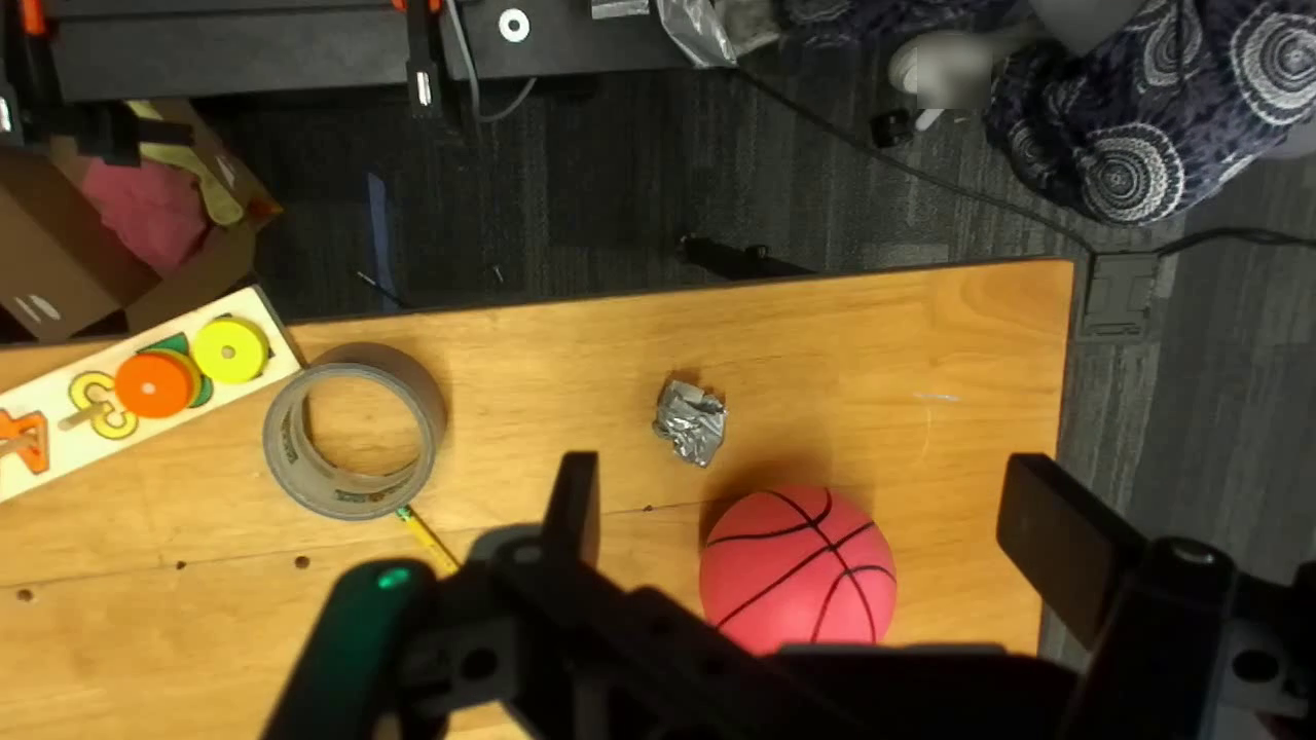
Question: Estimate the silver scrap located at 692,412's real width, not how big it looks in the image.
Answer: Approximately 4.6 centimeters.

